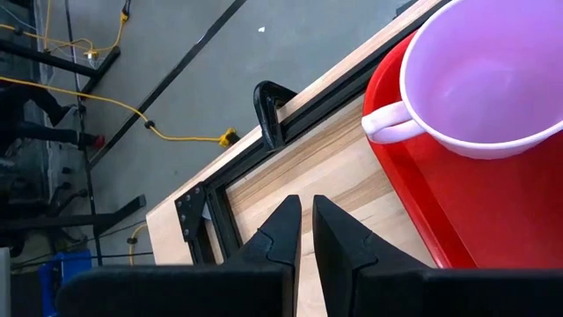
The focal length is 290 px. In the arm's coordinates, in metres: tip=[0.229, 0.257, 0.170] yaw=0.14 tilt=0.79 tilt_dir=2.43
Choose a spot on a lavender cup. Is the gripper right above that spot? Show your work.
Lavender cup: at (475, 79)
Where the gripper would land: (404, 218)
Gap right in the image ~ 0.064 m
Gap up in the image ~ 0.102 m
Image right, in the arm's axes = (cos(yaw), sin(yaw)) = (cos(0.14), sin(0.14)) = (0.990, 0.140)
Image up, in the arm's axes = (-sin(yaw), cos(yaw)) = (-0.140, 0.990)
Move = gap right * image right + gap up * image up = 0.064 * (0.990, 0.140) + 0.102 * (-0.140, 0.990) = (0.049, 0.110) m
Goal = tip + move = (0.229, 0.257) + (0.049, 0.110) = (0.278, 0.367) m
Length of the move = sqrt(0.049**2 + 0.110**2) = 0.120 m
Lined up (within 0.02 m)? 0.120 >= 0.02, so no
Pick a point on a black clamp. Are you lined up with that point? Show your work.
Black clamp: at (268, 111)
Where the gripper would land: (404, 218)
Gap right in the image ~ -0.120 m
Gap up in the image ~ 0.114 m
Image right, in the arm's axes = (cos(yaw), sin(yaw)) = (cos(0.14), sin(0.14)) = (0.990, 0.140)
Image up, in the arm's axes = (-sin(yaw), cos(yaw)) = (-0.140, 0.990)
Move = gap right * image right + gap up * image up = -0.120 * (0.990, 0.140) + 0.114 * (-0.140, 0.990) = (-0.135, 0.096) m
Goal = tip + move = (0.229, 0.257) + (-0.135, 0.096) = (0.094, 0.353) m
Length of the move = sqrt((-0.135)**2 + 0.096**2) = 0.166 m
Lined up (within 0.02 m)? 0.166 >= 0.02, so no
